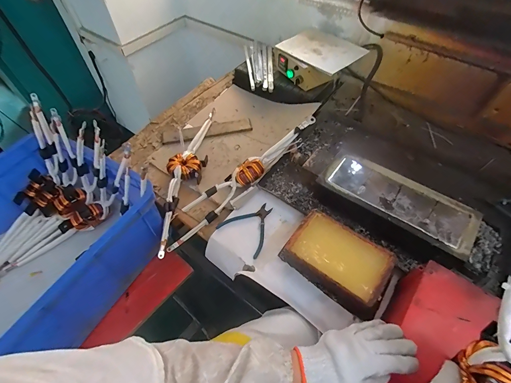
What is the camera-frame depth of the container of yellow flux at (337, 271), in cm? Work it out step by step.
Opposite edges: (286, 243), (381, 314)
Actual size across the view ≈ 25.8 cm
Size in pixels = √((381 - 286)² + (314 - 243)²) = 119 px
Focal length ≈ 270 px
Depth = focal length × actual size / size in pixels = 270 × 25.8 / 119 = 58.5 cm
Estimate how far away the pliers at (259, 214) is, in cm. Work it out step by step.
Opposite edges: (216, 229), (272, 208)
Actual size across the view ≈ 15.1 cm
Size in pixels = √((272 - 216)² + (229 - 208)²) = 60 px
Depth = focal length × actual size / size in pixels = 270 × 15.1 / 60 = 68.0 cm
